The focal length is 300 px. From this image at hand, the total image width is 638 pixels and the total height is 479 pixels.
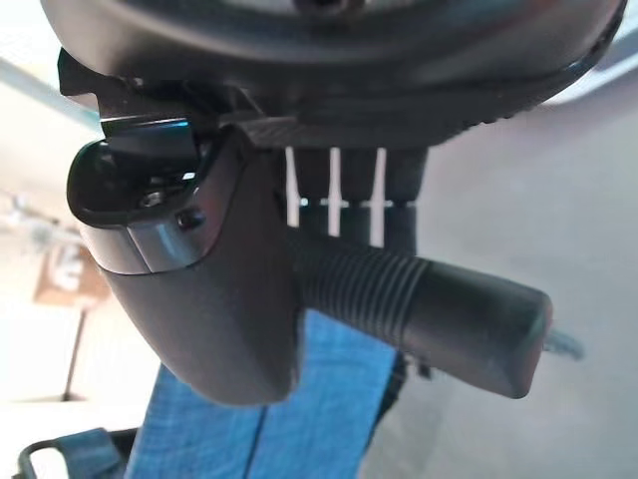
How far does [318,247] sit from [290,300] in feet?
0.112

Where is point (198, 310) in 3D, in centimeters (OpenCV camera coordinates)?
(-2.6, 1.3, 6.5)

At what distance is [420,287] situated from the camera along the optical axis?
10.1 centimetres

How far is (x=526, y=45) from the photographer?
0.049 meters

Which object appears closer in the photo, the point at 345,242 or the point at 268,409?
the point at 345,242

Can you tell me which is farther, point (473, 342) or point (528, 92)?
point (473, 342)

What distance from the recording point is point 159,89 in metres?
0.053

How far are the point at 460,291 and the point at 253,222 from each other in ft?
0.225

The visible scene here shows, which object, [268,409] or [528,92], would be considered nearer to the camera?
[528,92]

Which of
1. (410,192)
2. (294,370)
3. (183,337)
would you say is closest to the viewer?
(183,337)

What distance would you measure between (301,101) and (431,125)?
0.104ft

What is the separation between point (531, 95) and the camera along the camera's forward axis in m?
0.062

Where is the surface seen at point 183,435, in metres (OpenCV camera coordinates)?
(-0.061, 0.085, 0.136)

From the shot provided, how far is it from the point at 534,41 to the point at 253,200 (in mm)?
60

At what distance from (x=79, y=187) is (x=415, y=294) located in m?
0.093

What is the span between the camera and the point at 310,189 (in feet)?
0.465

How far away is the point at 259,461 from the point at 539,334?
171 mm

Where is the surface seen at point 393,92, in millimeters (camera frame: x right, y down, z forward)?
(14, -30, 56)

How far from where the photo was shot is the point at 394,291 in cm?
10.2

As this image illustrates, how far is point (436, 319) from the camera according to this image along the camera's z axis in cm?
9.4

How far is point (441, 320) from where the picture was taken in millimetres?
94

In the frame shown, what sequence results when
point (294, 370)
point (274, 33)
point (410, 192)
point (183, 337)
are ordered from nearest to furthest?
point (274, 33)
point (183, 337)
point (294, 370)
point (410, 192)

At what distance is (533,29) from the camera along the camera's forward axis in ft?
0.153
